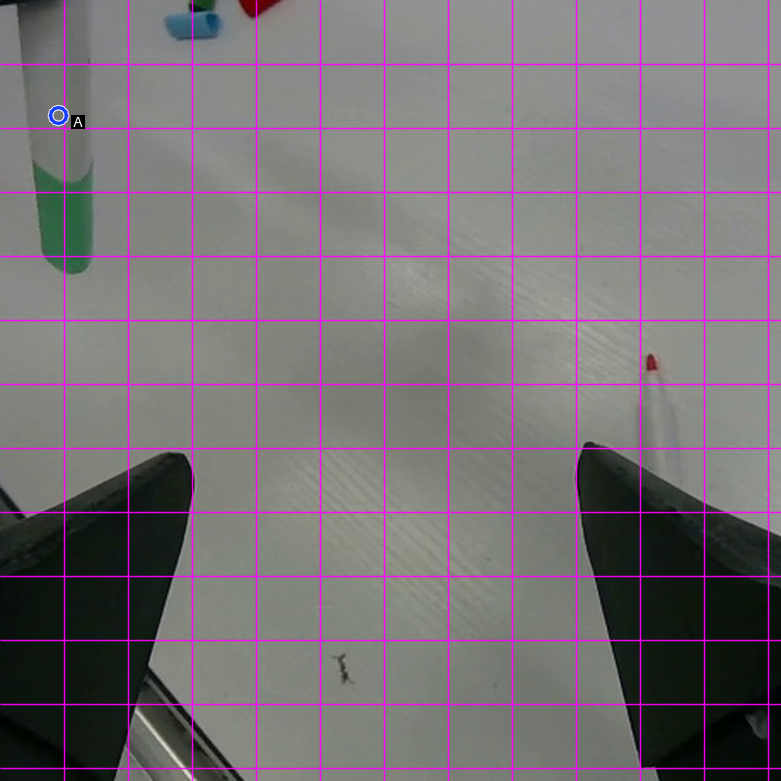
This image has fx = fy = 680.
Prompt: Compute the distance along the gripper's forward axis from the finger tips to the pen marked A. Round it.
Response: 5 cm

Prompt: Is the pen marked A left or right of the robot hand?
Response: left

